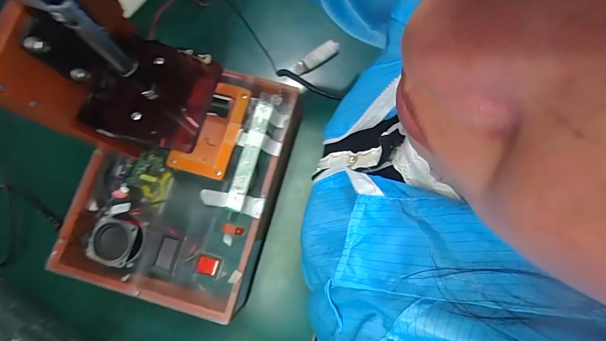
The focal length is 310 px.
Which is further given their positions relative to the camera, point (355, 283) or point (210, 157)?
point (210, 157)

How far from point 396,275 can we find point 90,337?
47.0 cm

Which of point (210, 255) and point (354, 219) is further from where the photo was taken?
point (210, 255)

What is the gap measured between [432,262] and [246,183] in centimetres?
24.1

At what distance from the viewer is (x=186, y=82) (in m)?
0.342

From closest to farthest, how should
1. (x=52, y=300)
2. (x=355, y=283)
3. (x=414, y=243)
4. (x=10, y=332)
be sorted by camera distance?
(x=414, y=243)
(x=355, y=283)
(x=10, y=332)
(x=52, y=300)

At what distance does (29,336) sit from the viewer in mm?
387

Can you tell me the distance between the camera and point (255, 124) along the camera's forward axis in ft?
1.259

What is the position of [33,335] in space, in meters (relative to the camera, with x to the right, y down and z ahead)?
(-0.338, 0.206, 0.392)

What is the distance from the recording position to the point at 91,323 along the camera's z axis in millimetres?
466

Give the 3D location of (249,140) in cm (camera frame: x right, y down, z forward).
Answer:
(-6.5, -3.6, 38.1)

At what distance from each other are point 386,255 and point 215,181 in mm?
262

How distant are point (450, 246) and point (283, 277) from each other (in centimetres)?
34.8

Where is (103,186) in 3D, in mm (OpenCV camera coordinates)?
(-273, 22, 429)

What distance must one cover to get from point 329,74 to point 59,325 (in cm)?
55.2

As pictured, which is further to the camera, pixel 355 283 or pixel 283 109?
pixel 283 109

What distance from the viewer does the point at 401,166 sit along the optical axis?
0.237 meters

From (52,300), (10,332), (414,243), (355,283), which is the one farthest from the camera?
(52,300)

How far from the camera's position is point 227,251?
0.383m

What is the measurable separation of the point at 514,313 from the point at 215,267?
1.026 feet

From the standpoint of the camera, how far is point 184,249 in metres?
0.388

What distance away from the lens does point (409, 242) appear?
193 mm

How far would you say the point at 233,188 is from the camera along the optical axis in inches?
14.59
